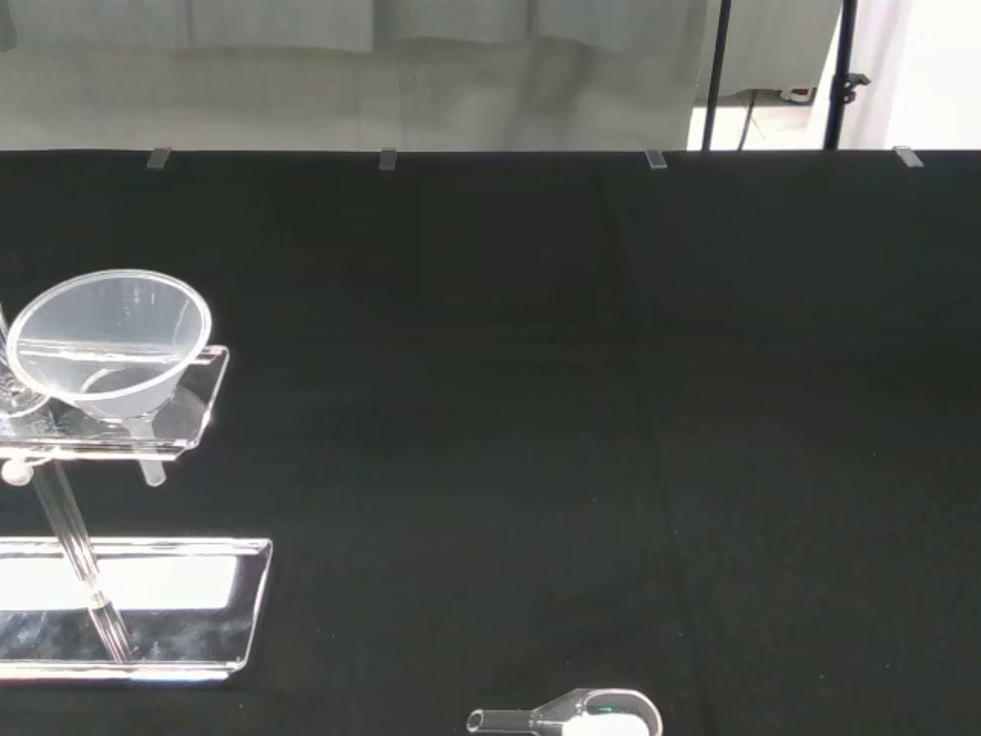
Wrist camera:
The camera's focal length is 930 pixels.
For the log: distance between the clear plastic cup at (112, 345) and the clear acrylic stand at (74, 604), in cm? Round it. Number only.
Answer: 20
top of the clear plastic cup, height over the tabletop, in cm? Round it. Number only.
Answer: 22
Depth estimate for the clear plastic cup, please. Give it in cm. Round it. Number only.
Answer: 48
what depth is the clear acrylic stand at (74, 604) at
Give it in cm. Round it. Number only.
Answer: 58
